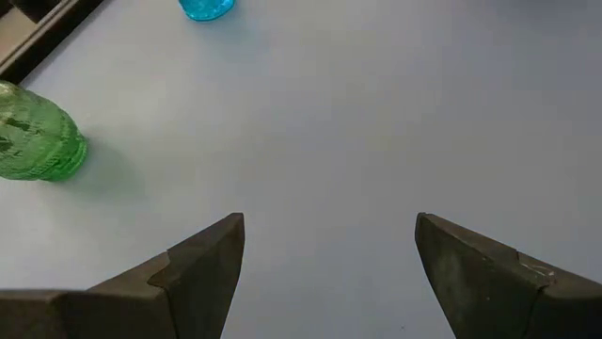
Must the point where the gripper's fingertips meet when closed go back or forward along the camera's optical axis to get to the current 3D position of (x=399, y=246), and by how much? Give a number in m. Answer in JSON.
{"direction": "forward", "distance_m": 0.103}

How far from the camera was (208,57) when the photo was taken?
312 mm

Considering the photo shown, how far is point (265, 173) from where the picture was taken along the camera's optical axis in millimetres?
250

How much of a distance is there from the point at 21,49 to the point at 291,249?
38.4 centimetres

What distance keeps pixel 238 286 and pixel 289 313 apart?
0.041 m

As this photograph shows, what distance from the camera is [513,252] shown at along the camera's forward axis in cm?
7.4

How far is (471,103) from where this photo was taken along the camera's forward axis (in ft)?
0.804

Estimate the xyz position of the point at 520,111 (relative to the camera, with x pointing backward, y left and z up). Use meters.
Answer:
(-0.236, -0.170, 0.047)

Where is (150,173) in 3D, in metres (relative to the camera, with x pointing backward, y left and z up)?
(-0.268, 0.135, -0.001)

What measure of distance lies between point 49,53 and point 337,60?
13.41 inches

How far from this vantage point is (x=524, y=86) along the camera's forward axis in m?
0.243

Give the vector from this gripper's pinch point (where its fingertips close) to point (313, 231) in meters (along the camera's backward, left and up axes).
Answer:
(-0.116, 0.003, -0.024)

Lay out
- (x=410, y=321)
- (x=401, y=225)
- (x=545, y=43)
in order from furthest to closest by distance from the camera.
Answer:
(x=545, y=43)
(x=401, y=225)
(x=410, y=321)

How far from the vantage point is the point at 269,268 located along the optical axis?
22.0cm

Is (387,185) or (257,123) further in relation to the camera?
(257,123)

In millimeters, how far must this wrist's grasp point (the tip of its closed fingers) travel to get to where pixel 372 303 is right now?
119

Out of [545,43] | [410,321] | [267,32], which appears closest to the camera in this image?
[410,321]

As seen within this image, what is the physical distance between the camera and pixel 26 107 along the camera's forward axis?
236 millimetres

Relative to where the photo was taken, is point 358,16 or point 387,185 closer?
point 387,185

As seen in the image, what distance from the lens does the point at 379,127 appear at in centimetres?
25.0

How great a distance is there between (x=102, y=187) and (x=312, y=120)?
198 mm

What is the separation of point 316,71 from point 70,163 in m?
0.238

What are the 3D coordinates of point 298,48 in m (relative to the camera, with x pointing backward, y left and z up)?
(-0.297, 0.005, 0.121)

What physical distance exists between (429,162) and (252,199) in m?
0.140

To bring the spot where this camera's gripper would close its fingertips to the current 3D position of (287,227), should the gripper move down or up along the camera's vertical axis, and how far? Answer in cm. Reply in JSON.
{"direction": "down", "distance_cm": 2.2}

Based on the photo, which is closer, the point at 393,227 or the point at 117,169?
the point at 393,227

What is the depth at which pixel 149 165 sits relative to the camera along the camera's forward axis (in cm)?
27.2
